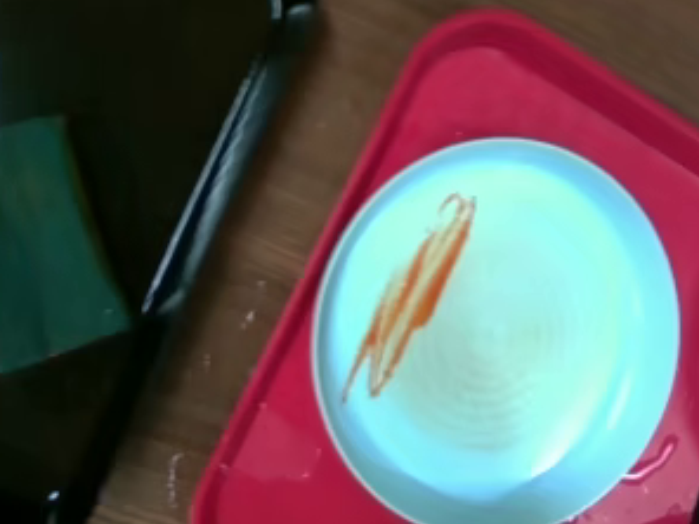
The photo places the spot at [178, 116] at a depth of 13.0 inches.
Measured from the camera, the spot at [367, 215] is 13.4 inches away.
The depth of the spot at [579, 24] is 15.3 inches.
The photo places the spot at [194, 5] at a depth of 13.0 inches.
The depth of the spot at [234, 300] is 13.5 inches.
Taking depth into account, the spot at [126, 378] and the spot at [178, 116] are 4.6 inches apart.
